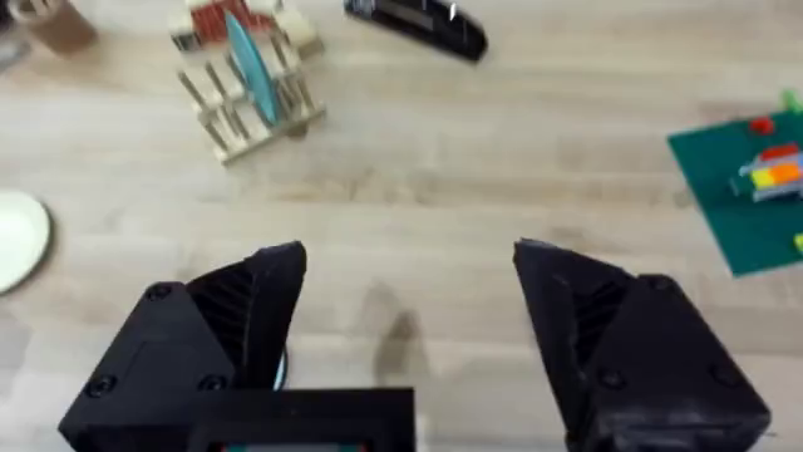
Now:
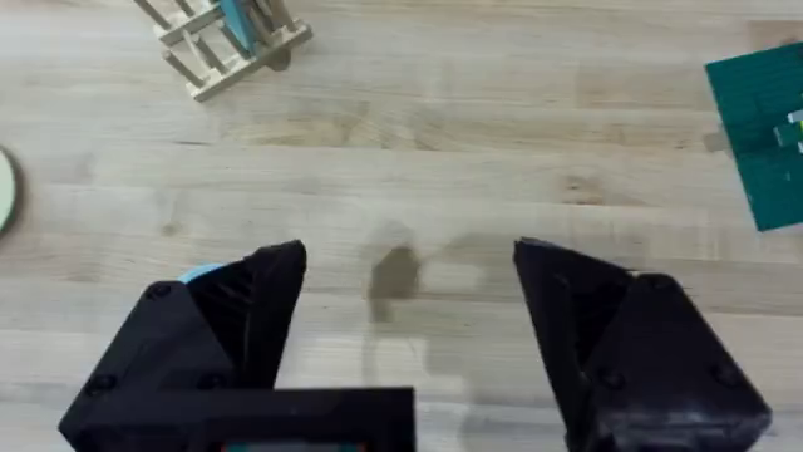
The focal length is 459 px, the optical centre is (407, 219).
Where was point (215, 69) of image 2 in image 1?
[240, 138]
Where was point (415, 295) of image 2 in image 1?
[414, 339]
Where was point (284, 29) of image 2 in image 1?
[302, 105]
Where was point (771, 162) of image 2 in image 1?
[736, 216]
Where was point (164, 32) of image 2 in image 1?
[201, 110]
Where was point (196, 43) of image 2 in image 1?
[229, 115]
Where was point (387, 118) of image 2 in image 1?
[390, 179]
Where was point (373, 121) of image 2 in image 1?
[377, 181]
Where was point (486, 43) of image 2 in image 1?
[476, 119]
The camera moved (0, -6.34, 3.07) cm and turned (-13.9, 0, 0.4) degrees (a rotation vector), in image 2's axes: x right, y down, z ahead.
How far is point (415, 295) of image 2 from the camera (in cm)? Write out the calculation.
Match in image 1: (414, 339)
Lens distortion: small
Without the rotation = (414, 339) rotated by (13.9, 0, -0.4) degrees = (414, 225)
Parallax in y = 225 − 295 = -70 px
Pixels from centre = 225 − 219 = 6 px
Depth = (focal length × move down − pixels from centre × move ahead) / parallax = (459 × (-6.34) − 6 × 3.07) / (-70) = (-2910.06 − 18.42) / (-70) = -2928.48 / (-70) = 41.8 cm
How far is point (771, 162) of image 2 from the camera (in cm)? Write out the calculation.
Match in image 1: (736, 216)
Lens distortion: small
Without the rotation = (736, 216) rotated by (13.9, 0, -0.4) degrees = (746, 100)
Parallax in y = 100 − 162 = -62 px
Pixels from centre = 100 − 219 = -119 px
Depth = (focal length × move down − pixels from centre × move ahead) / parallax = (459 × (-6.34) − (-119) × 3.07) / (-62) = (-2910.06 − (-365.33)) / (-62) = -2544.73 / (-62) = 41.0 cm
